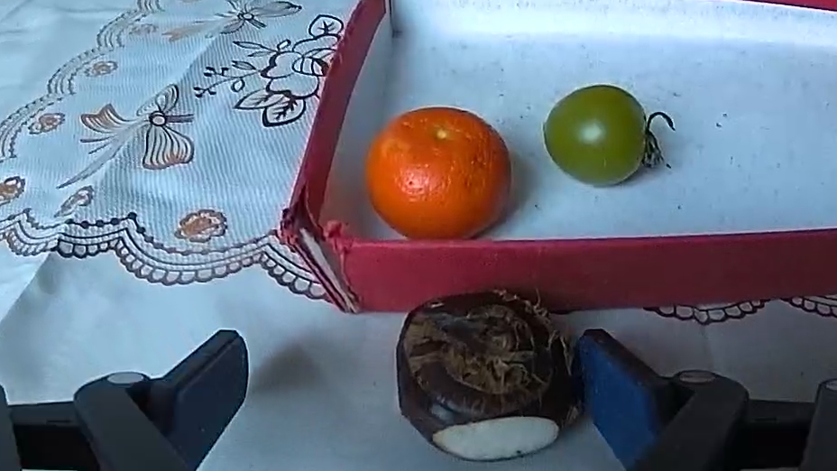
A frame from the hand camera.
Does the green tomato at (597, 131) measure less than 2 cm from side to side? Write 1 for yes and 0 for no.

0

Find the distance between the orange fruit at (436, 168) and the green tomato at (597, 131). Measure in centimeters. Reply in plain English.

approx 6.0 cm

